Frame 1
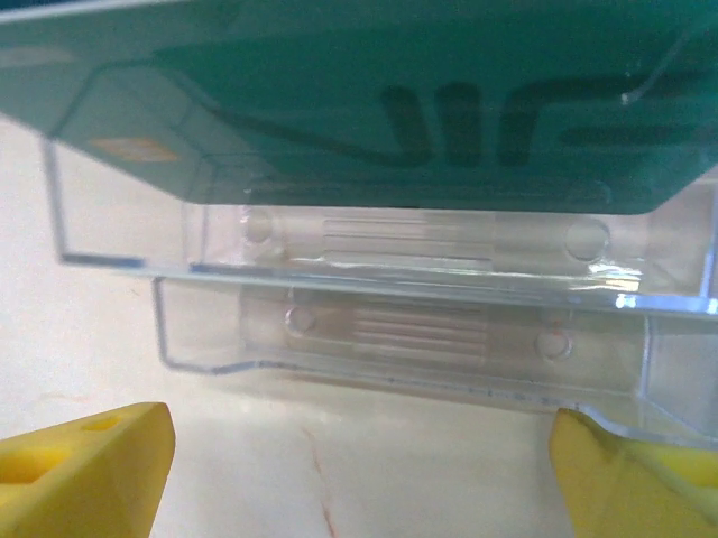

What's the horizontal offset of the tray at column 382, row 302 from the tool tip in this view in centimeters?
0.5 centimetres right.
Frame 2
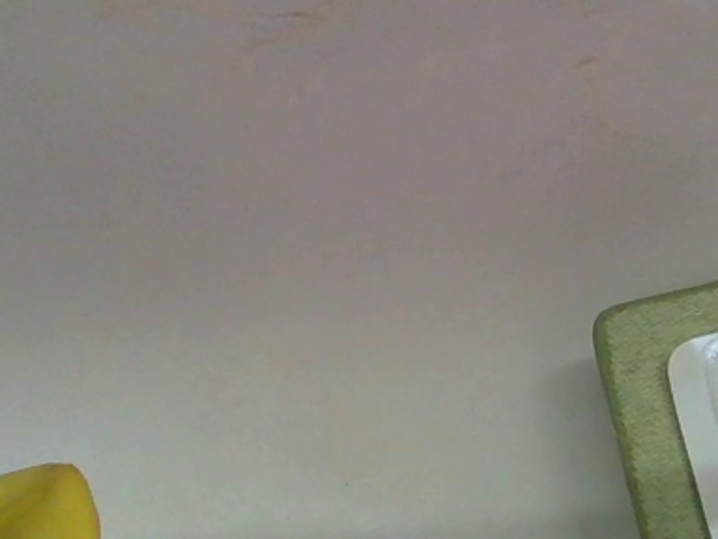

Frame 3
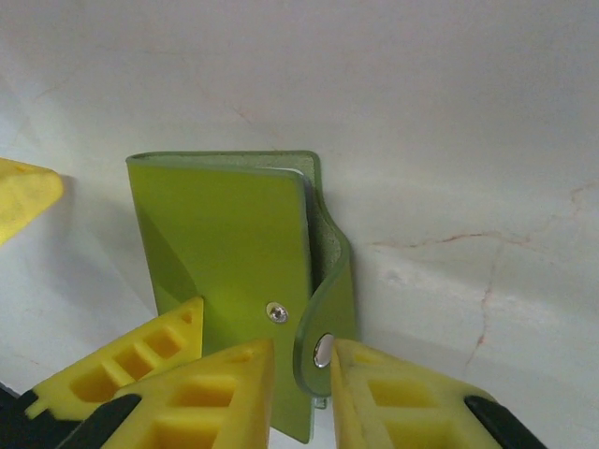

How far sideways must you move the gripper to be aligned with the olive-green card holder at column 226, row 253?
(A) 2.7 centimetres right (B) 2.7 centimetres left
B
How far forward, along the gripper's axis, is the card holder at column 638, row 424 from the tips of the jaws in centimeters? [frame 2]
1.6 centimetres.
